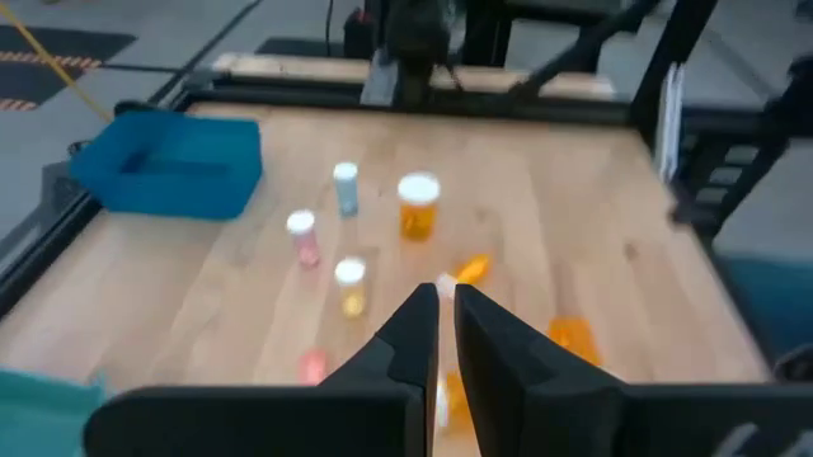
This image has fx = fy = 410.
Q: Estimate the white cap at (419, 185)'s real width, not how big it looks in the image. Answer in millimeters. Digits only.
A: 43
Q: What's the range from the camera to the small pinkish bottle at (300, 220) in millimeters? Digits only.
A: 406
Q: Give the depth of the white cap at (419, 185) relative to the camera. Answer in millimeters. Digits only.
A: 442
